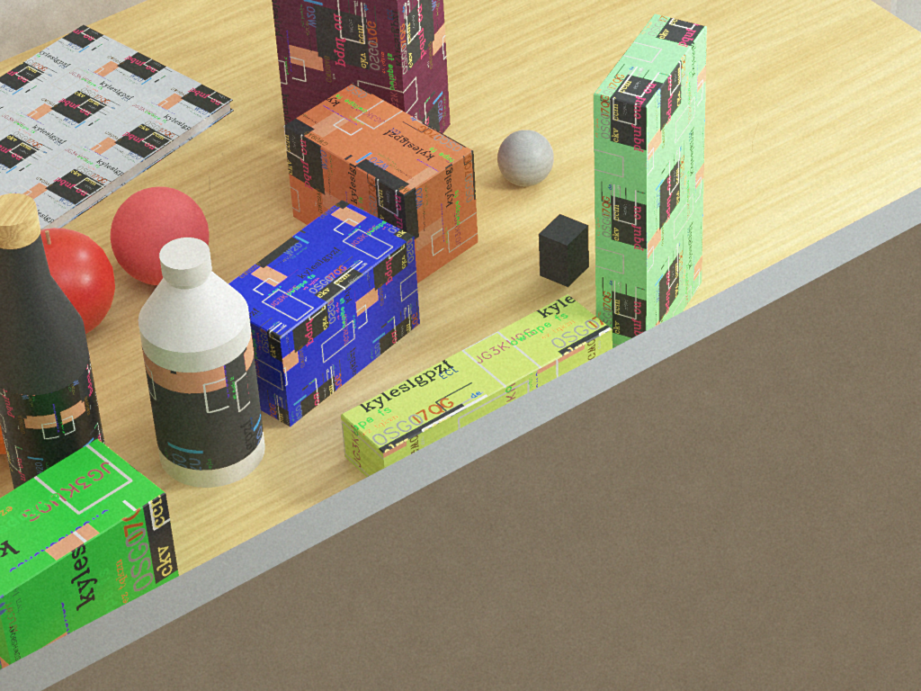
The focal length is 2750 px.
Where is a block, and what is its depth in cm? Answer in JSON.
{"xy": [564, 250], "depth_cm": 183.5}
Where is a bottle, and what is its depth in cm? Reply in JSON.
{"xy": [40, 354], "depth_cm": 160.5}
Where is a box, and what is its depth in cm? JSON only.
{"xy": [650, 178], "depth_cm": 169.4}
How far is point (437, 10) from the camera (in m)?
1.92
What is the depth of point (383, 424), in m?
1.70
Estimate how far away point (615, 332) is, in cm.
178.2
